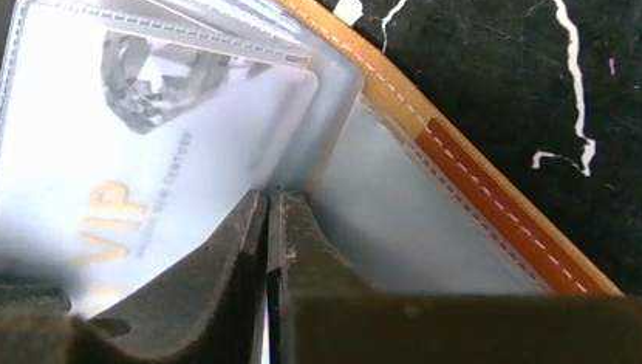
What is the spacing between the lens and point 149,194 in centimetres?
13.7

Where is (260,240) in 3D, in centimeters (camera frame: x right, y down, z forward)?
(-1.1, 1.0, 12.3)

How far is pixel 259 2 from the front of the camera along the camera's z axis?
132mm

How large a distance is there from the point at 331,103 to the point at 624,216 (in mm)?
57

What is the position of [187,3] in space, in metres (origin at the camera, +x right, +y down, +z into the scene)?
(-0.028, -0.037, 0.138)

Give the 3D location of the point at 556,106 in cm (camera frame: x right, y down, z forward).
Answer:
(4.1, -1.3, 11.8)

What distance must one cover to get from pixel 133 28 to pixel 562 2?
7.3 cm

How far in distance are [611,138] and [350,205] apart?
52mm

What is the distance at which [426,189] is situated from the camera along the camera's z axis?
13.0 centimetres

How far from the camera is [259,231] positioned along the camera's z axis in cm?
12.4

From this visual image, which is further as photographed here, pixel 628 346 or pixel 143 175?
pixel 143 175

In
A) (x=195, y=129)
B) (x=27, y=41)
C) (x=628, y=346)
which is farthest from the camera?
(x=195, y=129)

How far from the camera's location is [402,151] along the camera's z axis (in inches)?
5.12

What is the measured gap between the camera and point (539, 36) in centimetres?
11.5

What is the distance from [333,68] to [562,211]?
5.0 cm

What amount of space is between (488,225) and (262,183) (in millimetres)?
47

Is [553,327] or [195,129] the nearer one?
[553,327]

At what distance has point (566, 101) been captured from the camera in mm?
117

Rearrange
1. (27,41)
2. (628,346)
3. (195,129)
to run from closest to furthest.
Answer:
(628,346) < (27,41) < (195,129)

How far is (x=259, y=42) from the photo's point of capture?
0.424 ft

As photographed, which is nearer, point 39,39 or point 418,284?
point 39,39

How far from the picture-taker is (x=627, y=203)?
0.119 meters
